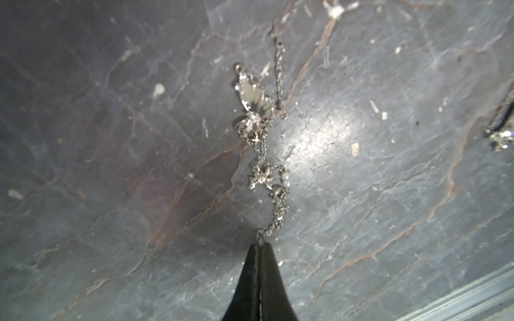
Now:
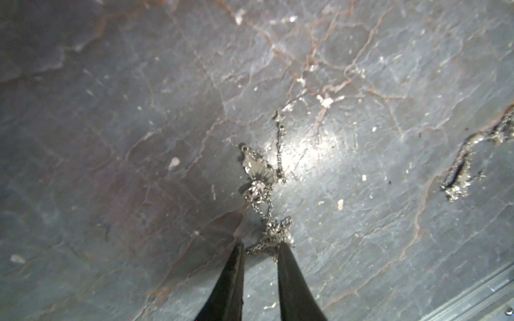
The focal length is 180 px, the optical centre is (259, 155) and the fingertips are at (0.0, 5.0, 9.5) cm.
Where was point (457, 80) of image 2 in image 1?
out of view
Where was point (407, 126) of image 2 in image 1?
[443, 47]
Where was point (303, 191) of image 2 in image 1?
[309, 129]
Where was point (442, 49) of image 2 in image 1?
out of view
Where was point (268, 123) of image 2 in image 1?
[263, 40]
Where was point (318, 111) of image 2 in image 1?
[325, 24]
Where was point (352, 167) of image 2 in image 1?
[369, 101]
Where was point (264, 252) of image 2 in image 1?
[267, 203]
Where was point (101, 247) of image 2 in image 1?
[94, 186]
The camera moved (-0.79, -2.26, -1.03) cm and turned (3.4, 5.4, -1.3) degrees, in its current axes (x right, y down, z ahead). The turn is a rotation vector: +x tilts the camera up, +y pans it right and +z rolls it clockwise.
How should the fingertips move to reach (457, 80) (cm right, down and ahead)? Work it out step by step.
Same point in image 1: out of view, so can't triangulate
Estimated depth ~ 9.6 cm
Right of the camera ~ 10.6 cm
Down from the camera ~ -3.8 cm
From the fingertips = (right, down, depth) - fingertips = (10.6, -3.8, 9.6) - (0.0, 5.0, 9.5) = (10.6, -8.8, 0.1) cm
If I closed now, would that point be between the fingertips? no
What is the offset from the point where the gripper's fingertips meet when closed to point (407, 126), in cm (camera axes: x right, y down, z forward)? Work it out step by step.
Same point in image 1: (443, 47)
Lens distortion: small
Without the rotation = (443, 47) rotated by (-3.4, -5.4, 1.3) degrees = (408, 73)
Parallax in y = 73 - 126 = -53 px
Pixels from centre = 73 - 155 = -82 px
Depth = (focal length * move down - pixels from centre * move ahead) / parallax = (180 * (-2.26) - (-82) * (-1.03)) / (-53) = (-406.8 - 84.46) / (-53) = -491.26 / (-53) = 9.3 cm
Right of the camera = (x - centre x) * depth / focal length = (407 - 259) * 9.3 / 180 = 7.6 cm
Down from the camera = (y - centre y) * depth / focal length = (126 - 155) * 9.3 / 180 = -1.5 cm
From the fingertips = (right, down, depth) - fingertips = (7.6, -1.5, 9.3) - (0.0, 5.0, 9.5) = (7.6, -6.5, -0.2) cm
If I closed now, would that point be between the fingertips? no
